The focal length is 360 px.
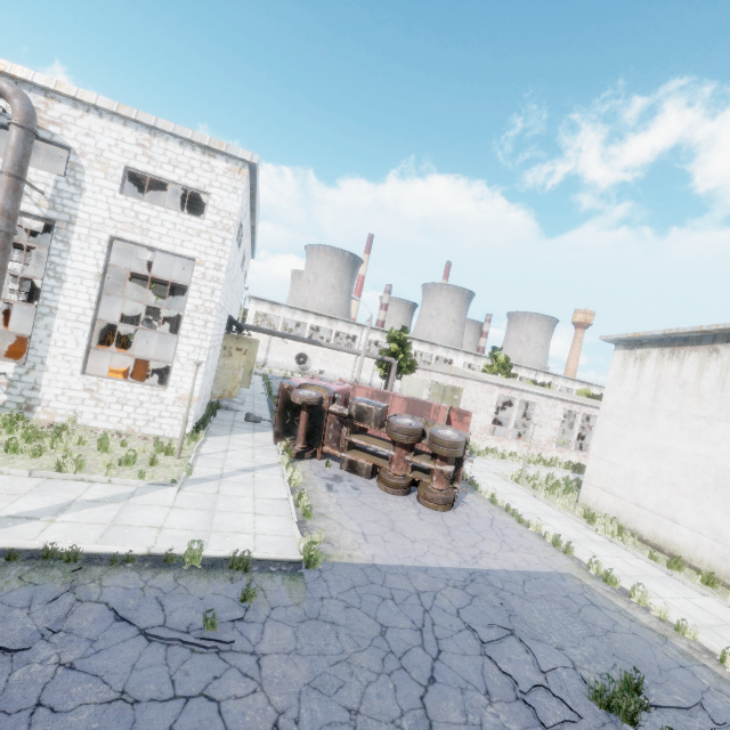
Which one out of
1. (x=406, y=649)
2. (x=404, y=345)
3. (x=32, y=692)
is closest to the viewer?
(x=32, y=692)

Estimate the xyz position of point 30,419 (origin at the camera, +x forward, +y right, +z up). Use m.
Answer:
(12.70, -11.65, -1.89)

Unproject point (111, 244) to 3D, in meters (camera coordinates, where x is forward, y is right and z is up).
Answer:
(13.21, -9.19, 4.36)

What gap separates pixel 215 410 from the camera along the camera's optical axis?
61.0 feet

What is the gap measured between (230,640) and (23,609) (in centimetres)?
300

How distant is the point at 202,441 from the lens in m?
14.4

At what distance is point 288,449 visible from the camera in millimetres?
14930

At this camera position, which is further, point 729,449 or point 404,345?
point 404,345

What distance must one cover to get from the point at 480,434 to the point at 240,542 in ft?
71.3

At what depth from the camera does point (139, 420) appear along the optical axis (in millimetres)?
13820

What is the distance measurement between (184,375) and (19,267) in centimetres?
4999

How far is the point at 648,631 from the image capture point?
831 cm

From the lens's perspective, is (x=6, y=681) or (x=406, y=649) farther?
(x=406, y=649)

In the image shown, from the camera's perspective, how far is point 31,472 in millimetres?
8906

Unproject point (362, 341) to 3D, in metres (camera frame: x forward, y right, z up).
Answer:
(58.72, -0.46, 3.76)

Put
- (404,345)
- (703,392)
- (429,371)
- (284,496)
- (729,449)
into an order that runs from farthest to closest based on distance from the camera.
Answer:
(404,345) → (429,371) → (703,392) → (729,449) → (284,496)

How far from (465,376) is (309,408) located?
58.4 feet

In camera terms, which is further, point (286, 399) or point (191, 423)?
point (286, 399)

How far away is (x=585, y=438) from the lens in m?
45.9

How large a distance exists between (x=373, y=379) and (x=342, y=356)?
643 centimetres

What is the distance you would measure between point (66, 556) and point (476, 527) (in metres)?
10.7

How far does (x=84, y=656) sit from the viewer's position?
4793 millimetres

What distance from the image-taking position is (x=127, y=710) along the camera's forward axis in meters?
4.27
